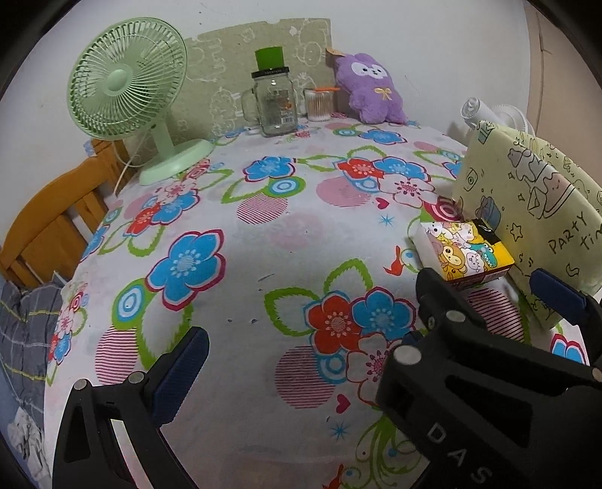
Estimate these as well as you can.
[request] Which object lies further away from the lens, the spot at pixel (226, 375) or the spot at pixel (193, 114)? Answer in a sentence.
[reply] Between the spot at pixel (226, 375) and the spot at pixel (193, 114), the object deeper in the scene is the spot at pixel (193, 114).
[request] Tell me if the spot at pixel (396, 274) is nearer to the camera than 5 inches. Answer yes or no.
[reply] no
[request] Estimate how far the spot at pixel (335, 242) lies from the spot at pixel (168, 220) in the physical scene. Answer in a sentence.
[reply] The distance separating the spot at pixel (168, 220) and the spot at pixel (335, 242) is roughly 7.9 inches.
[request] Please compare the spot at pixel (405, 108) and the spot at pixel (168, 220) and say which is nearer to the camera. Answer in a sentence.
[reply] Measured from the camera, the closer of the spot at pixel (405, 108) and the spot at pixel (168, 220) is the spot at pixel (168, 220).
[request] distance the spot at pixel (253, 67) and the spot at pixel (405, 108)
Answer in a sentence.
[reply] The distance separating the spot at pixel (253, 67) and the spot at pixel (405, 108) is roughly 17.9 inches.
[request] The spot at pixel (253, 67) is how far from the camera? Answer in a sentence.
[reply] The distance between the camera and the spot at pixel (253, 67) comes out to 15.1 inches.
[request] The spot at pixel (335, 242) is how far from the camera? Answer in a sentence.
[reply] The spot at pixel (335, 242) sits 7.3 inches from the camera.
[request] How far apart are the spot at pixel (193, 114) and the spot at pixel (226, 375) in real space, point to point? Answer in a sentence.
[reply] In the real scene, the spot at pixel (193, 114) and the spot at pixel (226, 375) are separated by 22.0 inches, point to point.
